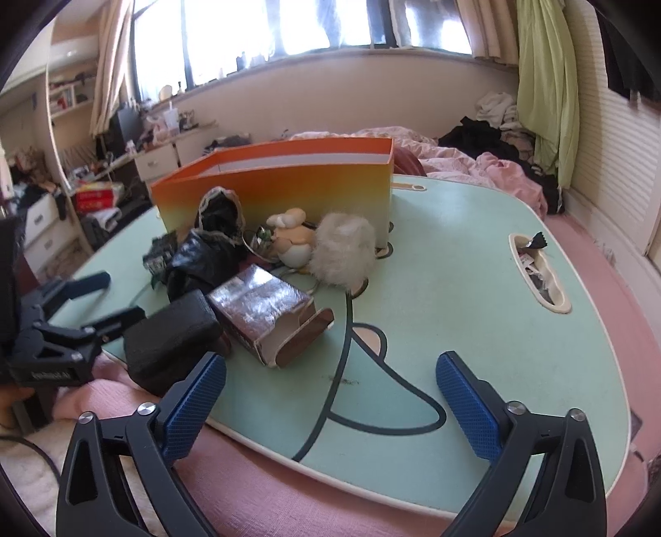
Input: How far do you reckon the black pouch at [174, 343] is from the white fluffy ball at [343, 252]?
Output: Straight line: 11.4cm.
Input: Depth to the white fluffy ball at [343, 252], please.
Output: Estimated at 16.3cm.
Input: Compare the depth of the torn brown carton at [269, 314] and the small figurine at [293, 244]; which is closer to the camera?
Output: The nearer one is the torn brown carton.
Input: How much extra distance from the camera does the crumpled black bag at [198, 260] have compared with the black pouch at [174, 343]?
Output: Around 5.6cm deeper.
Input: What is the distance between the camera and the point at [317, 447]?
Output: It's roughly 9.8cm from the lens.
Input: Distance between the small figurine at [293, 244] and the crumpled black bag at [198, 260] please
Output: 7.1cm
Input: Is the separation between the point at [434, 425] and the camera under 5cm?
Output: no
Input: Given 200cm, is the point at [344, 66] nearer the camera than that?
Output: yes
